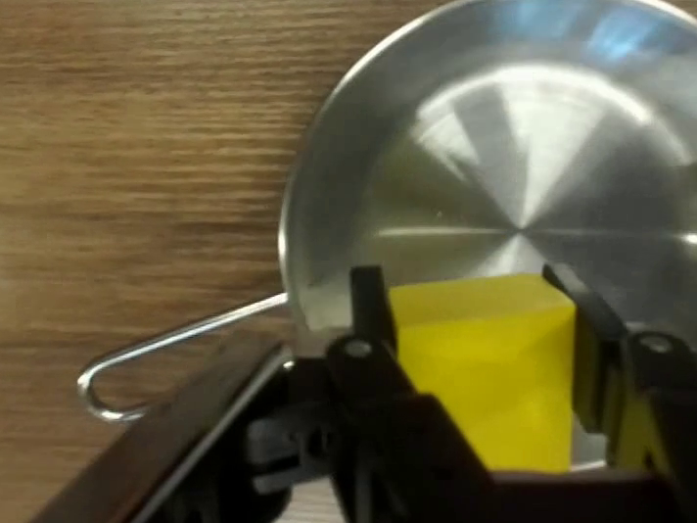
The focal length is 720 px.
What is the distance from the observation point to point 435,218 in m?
0.213

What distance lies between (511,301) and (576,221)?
0.073 metres

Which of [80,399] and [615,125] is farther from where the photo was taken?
[80,399]

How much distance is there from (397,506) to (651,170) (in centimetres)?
15.5

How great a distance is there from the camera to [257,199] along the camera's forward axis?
0.214 m

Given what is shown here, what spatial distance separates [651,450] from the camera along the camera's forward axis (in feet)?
0.333

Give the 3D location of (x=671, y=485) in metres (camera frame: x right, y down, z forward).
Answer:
(0.040, 0.027, 0.090)

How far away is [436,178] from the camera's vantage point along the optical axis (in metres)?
0.209

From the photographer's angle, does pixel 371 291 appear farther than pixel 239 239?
No

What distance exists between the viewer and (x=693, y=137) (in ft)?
0.654

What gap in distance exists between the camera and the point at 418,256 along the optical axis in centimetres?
21.5

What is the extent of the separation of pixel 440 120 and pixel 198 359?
0.106 metres

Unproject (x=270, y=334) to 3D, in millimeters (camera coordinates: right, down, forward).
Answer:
(-25, 23, 227)

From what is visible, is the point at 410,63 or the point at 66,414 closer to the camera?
the point at 410,63

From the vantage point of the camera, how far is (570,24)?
185 mm

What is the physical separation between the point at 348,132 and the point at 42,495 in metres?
0.163

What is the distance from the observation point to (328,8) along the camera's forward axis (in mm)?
198
